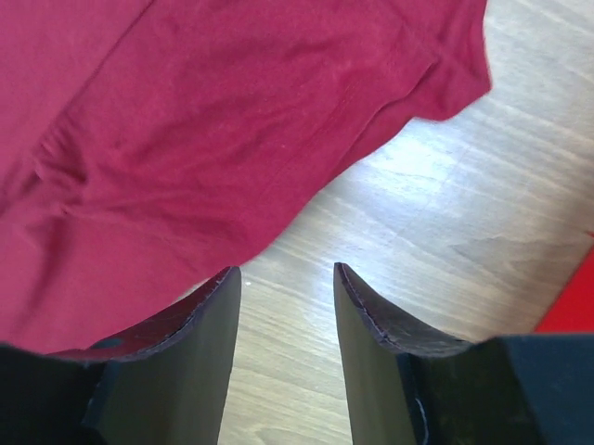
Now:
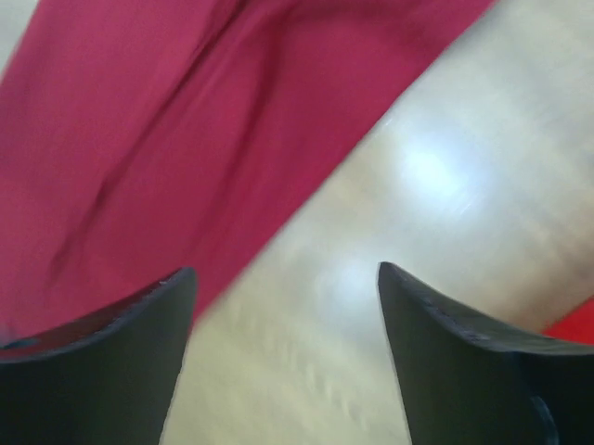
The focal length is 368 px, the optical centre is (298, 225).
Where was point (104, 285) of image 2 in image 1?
out of view
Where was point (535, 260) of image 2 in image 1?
hidden
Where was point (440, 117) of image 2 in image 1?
[296, 270]
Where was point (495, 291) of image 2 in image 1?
hidden
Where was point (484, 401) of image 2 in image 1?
on the gripper
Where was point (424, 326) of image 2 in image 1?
on the gripper
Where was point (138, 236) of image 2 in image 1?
out of view
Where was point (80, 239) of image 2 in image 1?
out of view
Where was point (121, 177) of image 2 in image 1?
hidden
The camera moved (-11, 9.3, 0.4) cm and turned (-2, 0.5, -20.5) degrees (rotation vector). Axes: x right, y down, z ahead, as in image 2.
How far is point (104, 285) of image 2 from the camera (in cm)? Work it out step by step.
Same point in image 1: out of view, so can't triangulate
Depth by eye ≈ 32.8 cm
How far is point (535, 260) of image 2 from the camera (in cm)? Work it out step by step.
Same point in image 1: hidden, so can't triangulate
Depth by eye ≈ 26.4 cm
